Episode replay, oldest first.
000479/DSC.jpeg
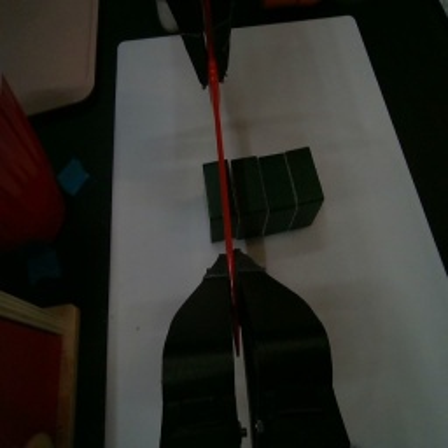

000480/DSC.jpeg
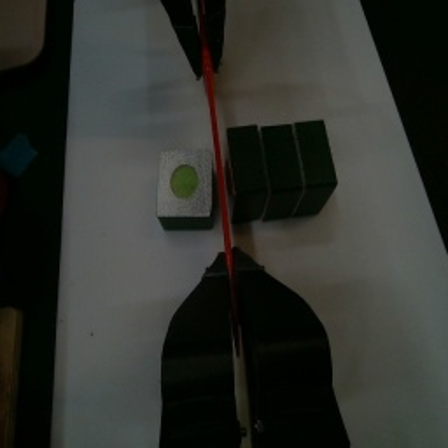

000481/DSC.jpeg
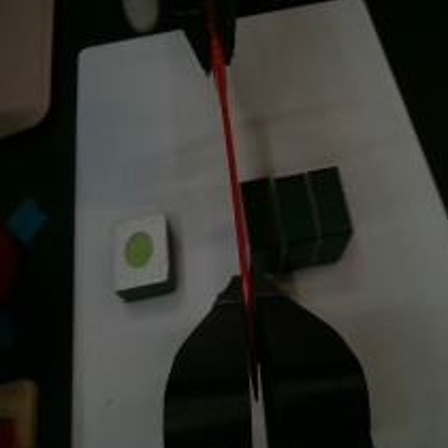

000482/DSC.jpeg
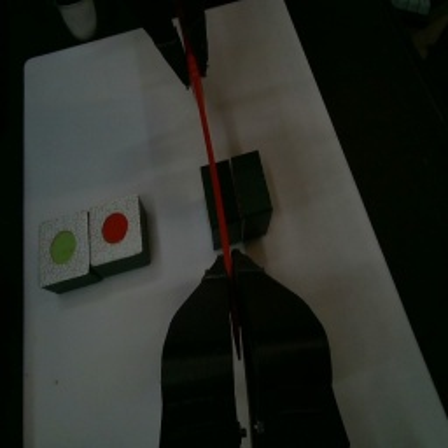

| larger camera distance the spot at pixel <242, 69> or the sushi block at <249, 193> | The spot at pixel <242, 69>. |
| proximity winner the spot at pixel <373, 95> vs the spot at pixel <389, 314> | The spot at pixel <389, 314>. |
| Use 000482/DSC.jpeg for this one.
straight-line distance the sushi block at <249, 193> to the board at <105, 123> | 152 mm. |
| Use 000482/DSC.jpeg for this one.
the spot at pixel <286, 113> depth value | 243 mm. |
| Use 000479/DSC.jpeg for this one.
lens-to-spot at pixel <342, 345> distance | 204 mm. |
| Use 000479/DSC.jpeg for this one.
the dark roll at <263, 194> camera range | 198 mm. |
